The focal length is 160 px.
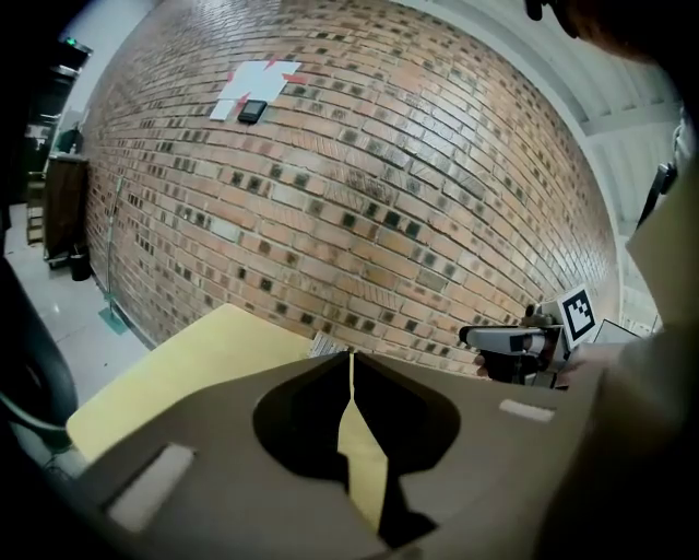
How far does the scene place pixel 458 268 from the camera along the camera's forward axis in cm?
52.7

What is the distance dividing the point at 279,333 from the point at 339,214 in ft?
1.487

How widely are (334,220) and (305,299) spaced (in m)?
0.279

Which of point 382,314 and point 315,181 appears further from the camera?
point 382,314

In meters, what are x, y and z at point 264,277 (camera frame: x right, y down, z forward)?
(-0.297, 0.005, 0.532)

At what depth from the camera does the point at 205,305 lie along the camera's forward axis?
1.839 ft

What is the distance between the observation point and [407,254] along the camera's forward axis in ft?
1.688

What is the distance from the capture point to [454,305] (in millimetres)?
562

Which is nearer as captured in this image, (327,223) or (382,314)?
(327,223)

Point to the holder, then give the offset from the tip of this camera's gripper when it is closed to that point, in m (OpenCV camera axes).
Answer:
(329, 347), offset (-0.066, 0.138, 0.309)

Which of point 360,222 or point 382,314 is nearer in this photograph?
point 360,222

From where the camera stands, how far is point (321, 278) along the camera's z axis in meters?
0.534

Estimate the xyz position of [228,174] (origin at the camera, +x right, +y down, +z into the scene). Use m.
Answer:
(-0.423, -0.352, 0.440)

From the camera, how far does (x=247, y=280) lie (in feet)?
1.755

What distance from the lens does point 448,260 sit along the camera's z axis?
0.520m

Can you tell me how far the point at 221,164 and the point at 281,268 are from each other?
17.61 inches

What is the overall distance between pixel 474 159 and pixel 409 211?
0.337m

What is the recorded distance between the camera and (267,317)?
569 mm
